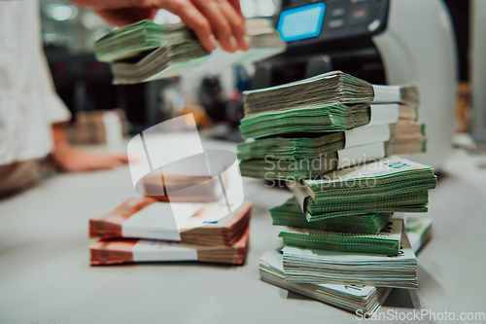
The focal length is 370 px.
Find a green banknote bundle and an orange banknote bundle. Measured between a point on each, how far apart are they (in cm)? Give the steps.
Green banknote bundle: at (176, 50), depth ≈ 29.9 cm
Orange banknote bundle: at (169, 234), depth ≈ 29.5 cm
Difference in the image plane ≈ 14.6 cm
Depth difference = 29.9 − 29.5 = 0.4 cm
Total distance = √(difference in the image plane² + depth difference²) = √(14.6² + 0.4²) = 14.6 cm
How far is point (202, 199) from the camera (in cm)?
34.2
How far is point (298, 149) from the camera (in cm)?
25.7
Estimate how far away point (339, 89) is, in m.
0.24
